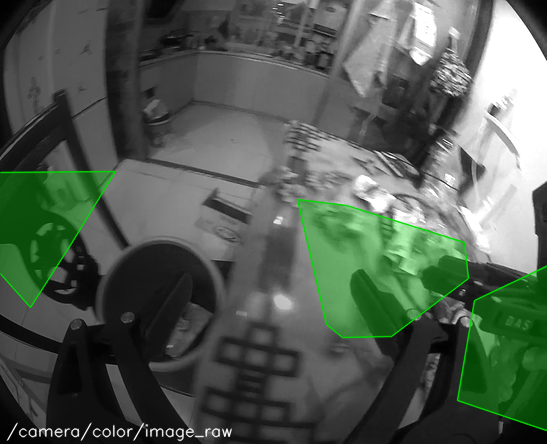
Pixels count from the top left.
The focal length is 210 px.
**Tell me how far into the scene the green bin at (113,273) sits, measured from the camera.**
~30.7 cm.

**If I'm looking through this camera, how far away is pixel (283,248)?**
~32.8 cm.

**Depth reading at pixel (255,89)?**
~225.7 cm.

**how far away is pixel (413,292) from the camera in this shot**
~31.6 cm.

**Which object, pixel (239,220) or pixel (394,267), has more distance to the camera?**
Pixel (239,220).

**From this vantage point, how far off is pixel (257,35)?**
~208.5 cm.

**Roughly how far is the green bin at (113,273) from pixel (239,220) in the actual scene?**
~77.6 cm.

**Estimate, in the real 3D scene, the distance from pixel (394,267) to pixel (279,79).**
~246.0 cm.

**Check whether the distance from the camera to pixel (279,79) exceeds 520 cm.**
No.

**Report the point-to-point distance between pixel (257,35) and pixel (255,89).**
~92.6 cm.

